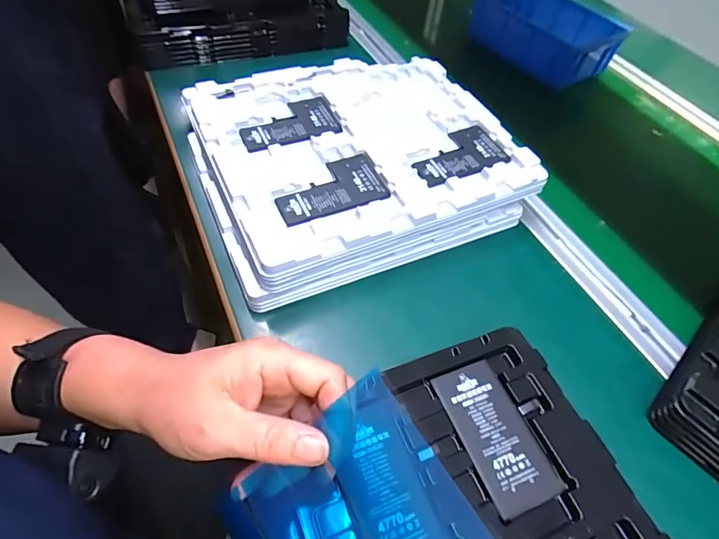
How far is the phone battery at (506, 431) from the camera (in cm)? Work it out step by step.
Edge pixels: (461, 367), (536, 507)
Real size ≈ 11.2 cm
Size in pixels = √((536 − 461)² + (507 − 367)²) = 159 px
Focal length ≈ 420 px
Distance from the camera = focal length × real size ÷ size in pixels = 420 × 11.2 ÷ 159 = 29.6 cm
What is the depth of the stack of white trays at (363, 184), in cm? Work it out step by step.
Edge pixels: (229, 260), (538, 156)
Real size ≈ 34.1 cm
Size in pixels = √((538 − 229)² + (260 − 156)²) = 326 px
Distance from the camera = focal length × real size ÷ size in pixels = 420 × 34.1 ÷ 326 = 43.9 cm
